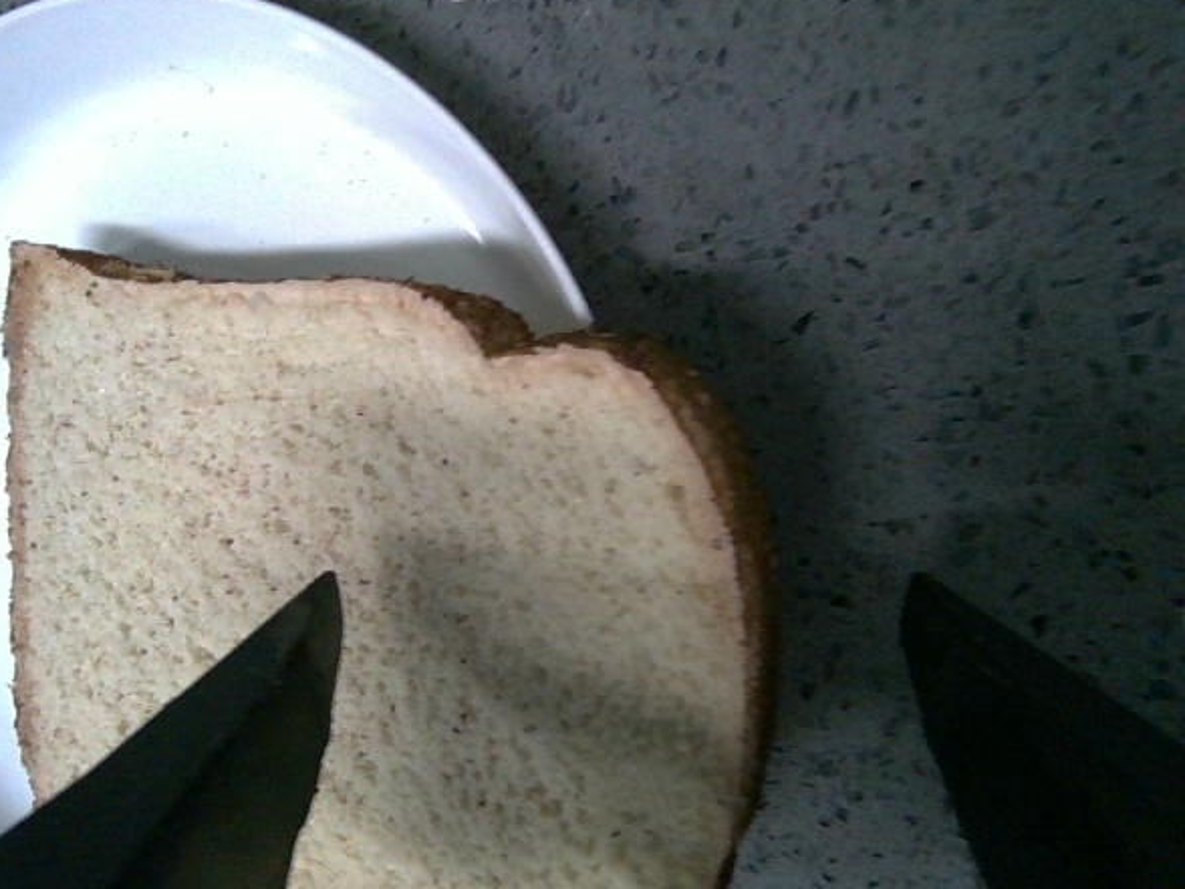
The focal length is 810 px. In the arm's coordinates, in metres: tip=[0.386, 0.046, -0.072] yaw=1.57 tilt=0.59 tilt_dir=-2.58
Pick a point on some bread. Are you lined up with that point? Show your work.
Bread: at (537, 521)
Where the gripper would land: (604, 594)
Offset right in the image ≈ -0.008 m
Offset up in the image ≈ 0.009 m
Image right, in the arm's axes = (cos(yaw), sin(yaw)) = (cos(1.57), sin(1.57)) = (0.001, 1.000)
Image up, in the arm's axes = (-sin(yaw), cos(yaw)) = (-1.000, 0.001)
Move = offset right × image right + offset up × image up = -0.008 × (0.001, 1.000) + 0.009 × (-1.000, 0.001) = (-0.009, -0.008) m
Goal = tip + move = (0.386, 0.046) + (-0.009, -0.008) = (0.377, 0.038) m
Length of the move = √((-0.009)² + (-0.008)²) = 0.012 m
Lined up (within 0.02 m)? 0.012 < 0.02, so yes
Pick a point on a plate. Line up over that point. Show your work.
Plate: at (202, 132)
Where the gripper would land: (604, 594)
Offset right in the image ≈ -0.079 m
Offset up in the image ≈ 0.070 m
Image right, in the arm's axes = (cos(yaw), sin(yaw)) = (cos(1.57), sin(1.57)) = (0.001, 1.000)
Image up, in the arm's axes = (-sin(yaw), cos(yaw)) = (-1.000, 0.001)
Move = offset right × image right + offset up × image up = -0.079 × (0.001, 1.000) + 0.070 × (-1.000, 0.001) = (-0.070, -0.079) m
Goal = tip + move = (0.386, 0.046) + (-0.070, -0.079) = (0.316, -0.033) m
Length of the move = √((-0.070)² + (-0.079)²) = 0.106 m
Lined up to begin with (within 0.02 m)? 0.106 ≥ 0.02, so no
